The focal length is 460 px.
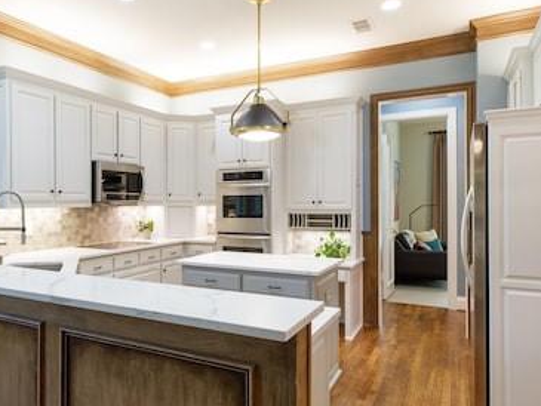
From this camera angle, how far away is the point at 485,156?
2.80 m

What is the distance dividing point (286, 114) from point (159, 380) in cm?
406

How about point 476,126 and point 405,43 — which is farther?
point 405,43

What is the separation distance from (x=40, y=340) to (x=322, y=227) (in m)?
3.82

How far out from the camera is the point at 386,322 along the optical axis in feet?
17.7

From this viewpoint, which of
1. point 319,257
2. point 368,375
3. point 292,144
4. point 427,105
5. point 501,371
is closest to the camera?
point 501,371

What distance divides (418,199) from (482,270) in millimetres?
6536

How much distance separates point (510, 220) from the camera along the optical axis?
2.69 metres

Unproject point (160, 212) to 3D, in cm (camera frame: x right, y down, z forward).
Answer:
(-143, 12, 581)

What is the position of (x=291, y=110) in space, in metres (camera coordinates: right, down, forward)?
(0.21, -1.03, 5.23)

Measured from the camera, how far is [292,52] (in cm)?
516

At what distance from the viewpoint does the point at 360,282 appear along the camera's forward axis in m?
5.13

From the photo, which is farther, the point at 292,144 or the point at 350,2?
the point at 292,144

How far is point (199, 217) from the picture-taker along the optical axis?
597 centimetres

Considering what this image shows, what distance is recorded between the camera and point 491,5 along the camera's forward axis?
4.17 m

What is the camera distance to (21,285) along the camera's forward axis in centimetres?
162

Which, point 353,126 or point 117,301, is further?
point 353,126

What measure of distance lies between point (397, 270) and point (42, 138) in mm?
5717

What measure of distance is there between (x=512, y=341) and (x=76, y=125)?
12.4 ft

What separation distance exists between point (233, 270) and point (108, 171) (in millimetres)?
1867

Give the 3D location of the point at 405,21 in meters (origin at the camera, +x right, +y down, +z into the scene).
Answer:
(1.18, -1.64, 4.39)

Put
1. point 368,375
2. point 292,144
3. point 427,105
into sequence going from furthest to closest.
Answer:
point 427,105 > point 292,144 > point 368,375

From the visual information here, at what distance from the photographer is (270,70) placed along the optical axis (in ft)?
18.4
